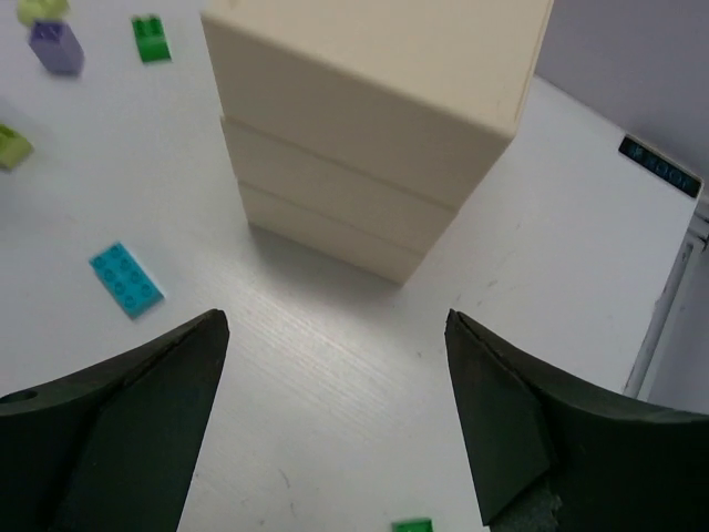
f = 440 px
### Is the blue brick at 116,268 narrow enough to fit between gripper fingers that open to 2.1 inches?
yes

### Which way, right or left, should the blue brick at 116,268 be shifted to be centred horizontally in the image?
right

